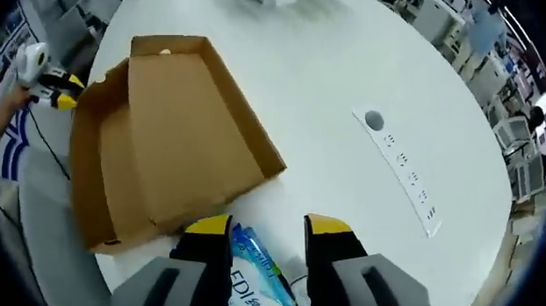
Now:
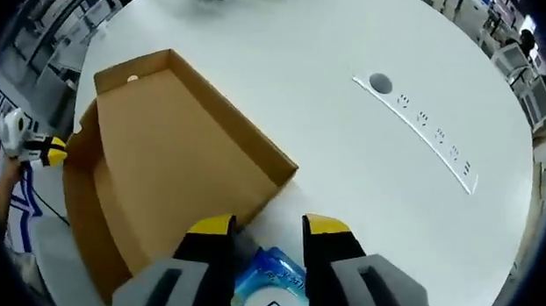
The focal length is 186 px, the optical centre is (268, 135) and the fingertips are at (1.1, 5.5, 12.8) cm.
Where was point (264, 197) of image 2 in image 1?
[251, 184]
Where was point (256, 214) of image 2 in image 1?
[240, 195]
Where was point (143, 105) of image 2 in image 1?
[171, 80]
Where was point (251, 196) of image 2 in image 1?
[241, 180]
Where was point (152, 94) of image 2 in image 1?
[180, 72]
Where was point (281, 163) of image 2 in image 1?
[274, 161]
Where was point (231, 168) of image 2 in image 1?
[233, 153]
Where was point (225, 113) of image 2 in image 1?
[240, 108]
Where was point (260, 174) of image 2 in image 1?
[253, 165]
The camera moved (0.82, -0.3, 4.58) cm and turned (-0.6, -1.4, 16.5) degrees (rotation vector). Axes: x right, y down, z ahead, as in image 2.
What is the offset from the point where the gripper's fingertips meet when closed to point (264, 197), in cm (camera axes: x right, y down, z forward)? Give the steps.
Same point in image 1: (251, 184)
Lens distortion: too large to triangulate
Estimated depth ≈ 18.2 cm
Right of the camera ≈ -0.4 cm
Down from the camera ≈ 6.4 cm
From the fingertips = (right, down, depth) - fingertips = (-0.4, 6.4, 18.2) - (1.1, 5.5, 12.8) = (-1.5, 0.9, 5.4) cm
Between the fingers? no
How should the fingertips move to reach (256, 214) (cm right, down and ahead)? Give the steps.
Same point in image 1: (240, 195)
Lens distortion: too large to triangulate
Estimated depth ≈ 16.1 cm
Right of the camera ≈ -1.1 cm
Down from the camera ≈ 7.3 cm
From the fingertips = (right, down, depth) - fingertips = (-1.1, 7.3, 16.1) - (1.1, 5.5, 12.8) = (-2.2, 1.8, 3.3) cm
Between the fingers? no
